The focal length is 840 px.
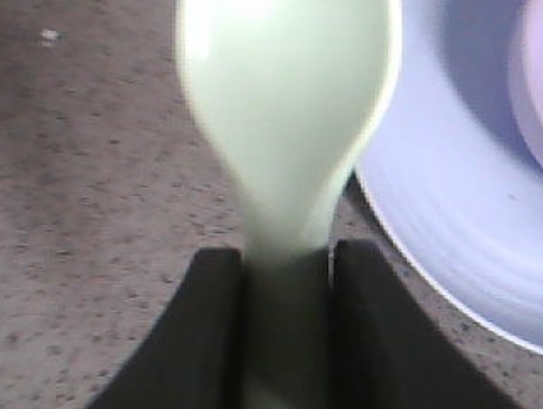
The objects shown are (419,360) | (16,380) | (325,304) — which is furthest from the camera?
(16,380)

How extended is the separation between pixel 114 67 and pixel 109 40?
0.49 inches

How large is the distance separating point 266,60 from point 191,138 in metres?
0.231

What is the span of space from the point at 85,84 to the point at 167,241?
0.074m

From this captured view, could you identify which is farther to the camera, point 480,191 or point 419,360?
point 480,191

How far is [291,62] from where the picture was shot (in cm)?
12.4

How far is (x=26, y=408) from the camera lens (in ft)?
1.075

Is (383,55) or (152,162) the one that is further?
(152,162)

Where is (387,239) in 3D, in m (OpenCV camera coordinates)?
(0.048, 0.014, 0.351)

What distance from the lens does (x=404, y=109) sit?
13.81 inches

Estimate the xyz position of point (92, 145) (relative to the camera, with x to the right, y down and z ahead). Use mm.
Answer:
(-73, -24, 347)

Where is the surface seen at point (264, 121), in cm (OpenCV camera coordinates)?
(-0.1, -1.2, 12.3)

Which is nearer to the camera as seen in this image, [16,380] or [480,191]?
[16,380]

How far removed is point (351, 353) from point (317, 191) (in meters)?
0.027

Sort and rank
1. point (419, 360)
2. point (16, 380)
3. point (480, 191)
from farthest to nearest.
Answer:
point (480, 191) > point (16, 380) > point (419, 360)

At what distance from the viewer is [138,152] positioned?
1.145ft

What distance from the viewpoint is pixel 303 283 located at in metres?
0.118

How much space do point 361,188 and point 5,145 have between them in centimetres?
14.4

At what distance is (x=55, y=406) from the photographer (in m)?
0.329

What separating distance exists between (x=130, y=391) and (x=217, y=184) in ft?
0.880

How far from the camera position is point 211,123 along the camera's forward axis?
12.4cm

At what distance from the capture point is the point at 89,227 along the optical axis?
342 mm

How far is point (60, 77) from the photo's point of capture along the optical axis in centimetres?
35.0
